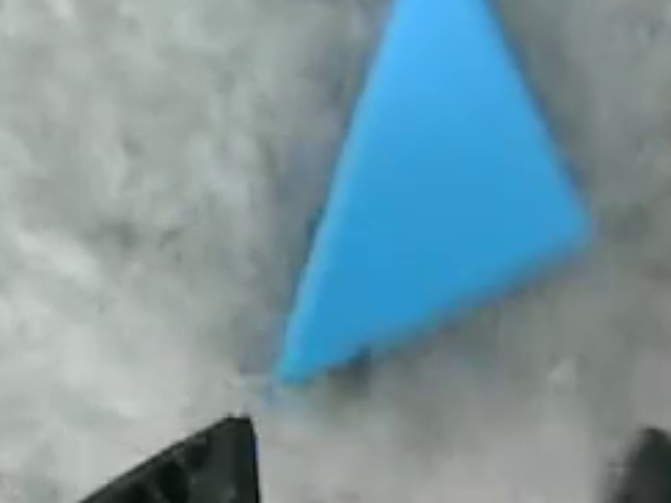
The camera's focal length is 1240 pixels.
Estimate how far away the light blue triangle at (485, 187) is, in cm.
11.6
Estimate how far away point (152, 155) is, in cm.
12.5
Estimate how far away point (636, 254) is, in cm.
12.9
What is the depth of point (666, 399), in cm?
13.4
